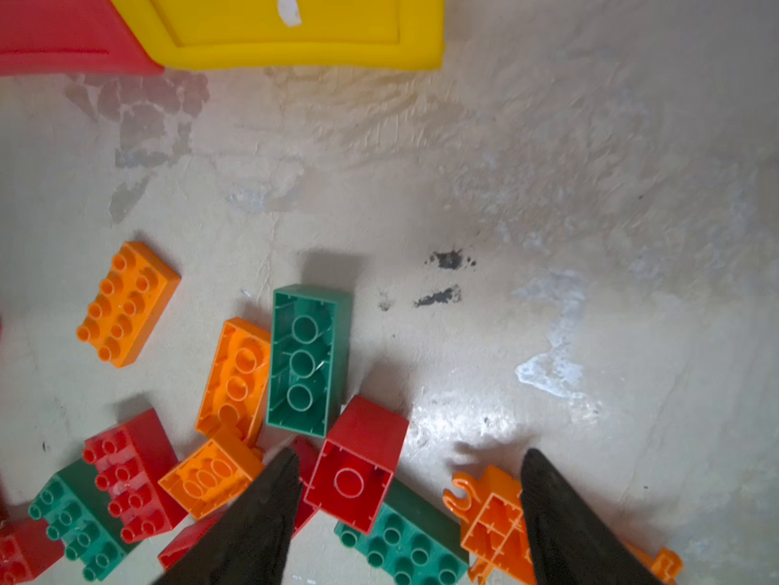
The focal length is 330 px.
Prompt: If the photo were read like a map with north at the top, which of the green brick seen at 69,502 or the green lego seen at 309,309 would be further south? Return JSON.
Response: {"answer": "the green brick"}

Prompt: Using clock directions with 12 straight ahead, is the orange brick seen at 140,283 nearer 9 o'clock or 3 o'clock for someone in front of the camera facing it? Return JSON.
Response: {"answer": "3 o'clock"}

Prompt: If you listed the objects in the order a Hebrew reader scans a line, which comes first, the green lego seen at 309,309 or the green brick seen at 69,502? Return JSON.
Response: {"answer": "the green lego"}

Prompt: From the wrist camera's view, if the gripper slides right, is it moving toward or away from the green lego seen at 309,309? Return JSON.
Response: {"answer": "away from"}

